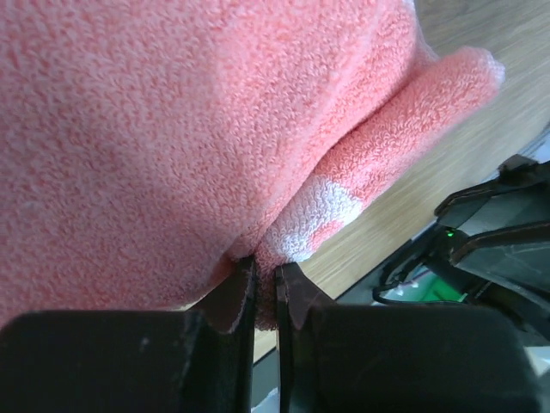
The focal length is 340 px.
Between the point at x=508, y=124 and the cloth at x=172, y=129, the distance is 0.376 m.
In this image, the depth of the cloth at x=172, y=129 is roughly 0.083 m.
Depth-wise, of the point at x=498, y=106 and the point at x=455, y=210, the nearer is the point at x=455, y=210.
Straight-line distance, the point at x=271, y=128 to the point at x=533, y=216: 0.124 m.
